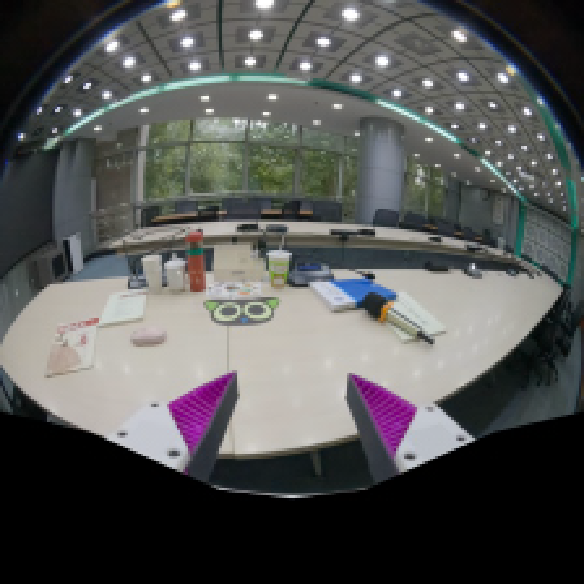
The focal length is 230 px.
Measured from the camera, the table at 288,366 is 494 millimeters away.
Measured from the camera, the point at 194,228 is 2174 millimeters away.
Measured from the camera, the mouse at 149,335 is 502 millimeters away.
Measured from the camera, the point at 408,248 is 2308 millimeters away.
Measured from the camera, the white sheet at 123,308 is 627 millimeters away.
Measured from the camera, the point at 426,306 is 813 millimeters away.
